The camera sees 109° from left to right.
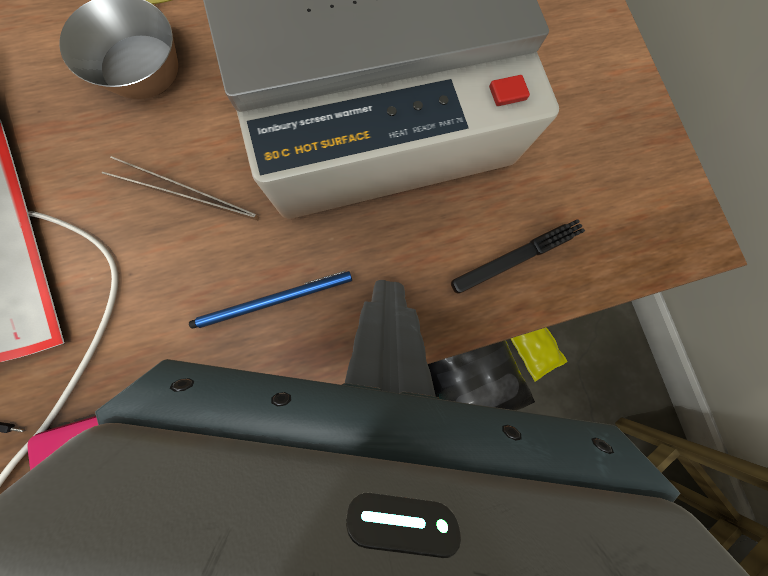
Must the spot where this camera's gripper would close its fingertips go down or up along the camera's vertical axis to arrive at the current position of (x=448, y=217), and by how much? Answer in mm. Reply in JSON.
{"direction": "up", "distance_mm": 64}

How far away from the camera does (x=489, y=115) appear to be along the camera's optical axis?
175mm

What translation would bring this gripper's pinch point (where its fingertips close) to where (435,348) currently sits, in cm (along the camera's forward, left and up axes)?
(0.3, -3.7, -4.0)

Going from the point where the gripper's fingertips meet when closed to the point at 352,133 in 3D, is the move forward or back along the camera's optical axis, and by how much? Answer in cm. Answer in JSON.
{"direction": "back", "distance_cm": 4.1}

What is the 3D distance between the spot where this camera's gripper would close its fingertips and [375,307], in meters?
0.06

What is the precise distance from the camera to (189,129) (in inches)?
8.85

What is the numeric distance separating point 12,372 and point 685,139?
1.868 ft

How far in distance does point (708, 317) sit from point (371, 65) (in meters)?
1.19

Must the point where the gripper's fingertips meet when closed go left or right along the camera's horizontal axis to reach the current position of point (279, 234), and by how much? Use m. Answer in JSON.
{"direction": "left", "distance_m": 0.084}

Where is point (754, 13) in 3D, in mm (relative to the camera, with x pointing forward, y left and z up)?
(595, -797, 590)

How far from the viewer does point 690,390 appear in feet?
2.98

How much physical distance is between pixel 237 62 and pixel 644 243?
326 millimetres

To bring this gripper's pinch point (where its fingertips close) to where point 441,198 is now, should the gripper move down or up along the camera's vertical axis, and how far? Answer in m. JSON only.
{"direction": "up", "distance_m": 0.080}

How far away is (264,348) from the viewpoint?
20.4 centimetres

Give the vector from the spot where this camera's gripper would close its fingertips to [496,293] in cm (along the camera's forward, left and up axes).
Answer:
(1.2, -8.7, 0.2)

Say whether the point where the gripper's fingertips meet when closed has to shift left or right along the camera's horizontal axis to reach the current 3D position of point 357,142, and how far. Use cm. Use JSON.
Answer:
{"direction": "left", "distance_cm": 1.9}

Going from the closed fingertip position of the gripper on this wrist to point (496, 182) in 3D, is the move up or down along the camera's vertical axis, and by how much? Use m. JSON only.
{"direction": "up", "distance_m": 0.095}

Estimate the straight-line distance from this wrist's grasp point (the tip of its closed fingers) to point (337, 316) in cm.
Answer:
4.1

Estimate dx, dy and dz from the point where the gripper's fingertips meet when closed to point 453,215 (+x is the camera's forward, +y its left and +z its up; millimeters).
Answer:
(20, -55, 66)

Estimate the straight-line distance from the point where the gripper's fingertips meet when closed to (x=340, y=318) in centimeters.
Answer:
4.0
